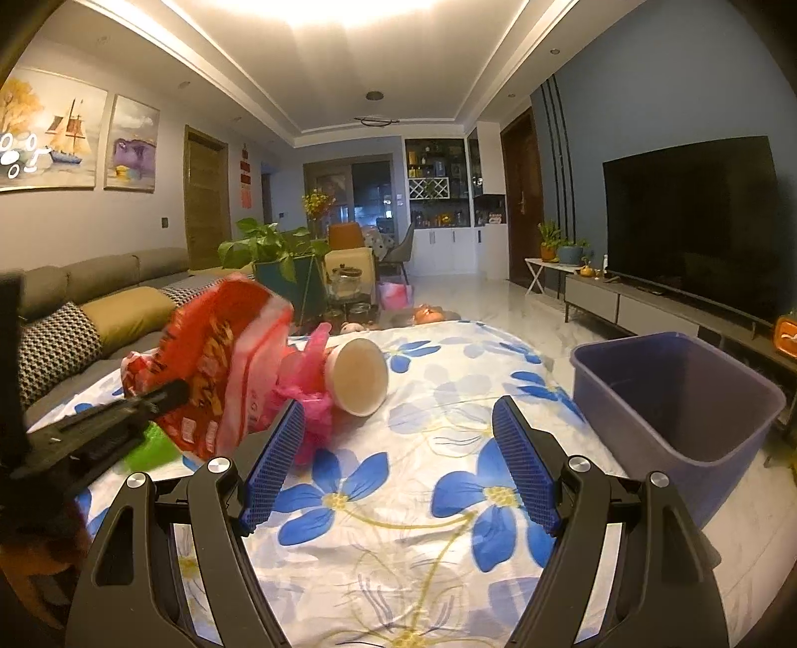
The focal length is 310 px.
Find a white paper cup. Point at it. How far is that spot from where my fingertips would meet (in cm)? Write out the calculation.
Where the fingertips would meet: at (402, 412), depth ≈ 12.9 cm
White paper cup: at (355, 368), depth ≈ 27.4 cm
Ahead = object depth − fingertip depth = 27.4 − 12.9 = 14.5 cm
Right of the fingertips ≈ -4.1 cm
Down from the fingertips ≈ 0.0 cm
Distance = √(ahead² + right² + down²) = √(14.5² + (-4.1)² + 0.0²) = 15.1 cm
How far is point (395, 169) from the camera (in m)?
4.516
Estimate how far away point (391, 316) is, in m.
1.040
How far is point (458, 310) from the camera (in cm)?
281.4
